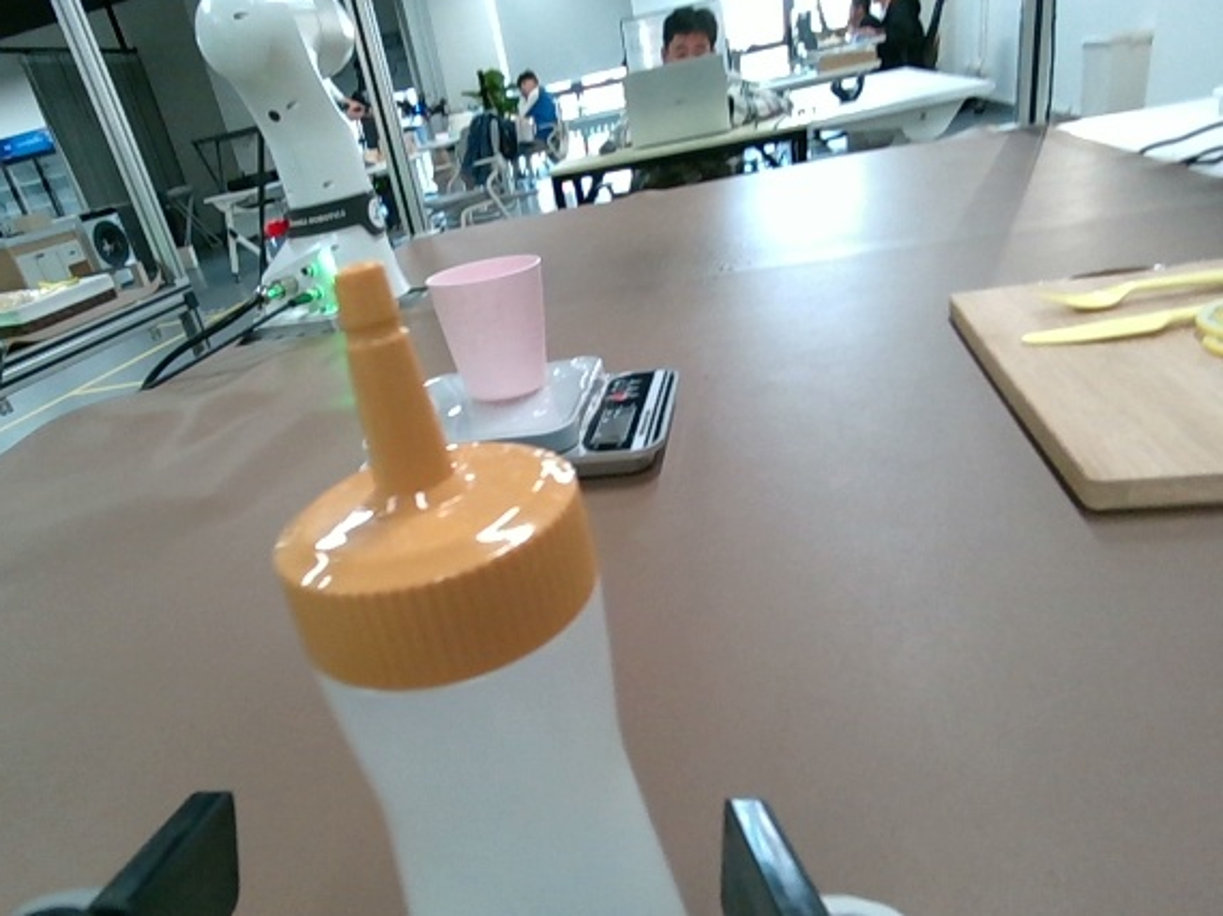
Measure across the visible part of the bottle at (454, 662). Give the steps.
Actual size ~ 4.7 cm
Endpoints: (326, 697), (606, 622)
Size in the image = sqrt((606 - 326)**2 + (697 - 622)**2) = 290 px
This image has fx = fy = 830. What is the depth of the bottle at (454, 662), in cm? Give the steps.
Depth = focal length * actual size / size in the image = 830 * 4.7 / 290 = 13.5 cm
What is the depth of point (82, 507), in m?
0.653
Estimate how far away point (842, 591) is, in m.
0.361
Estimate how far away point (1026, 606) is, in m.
0.328
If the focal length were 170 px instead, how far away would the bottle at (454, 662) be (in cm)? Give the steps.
Depth = focal length * actual size / size in the image = 170 * 4.7 / 290 = 2.8 cm
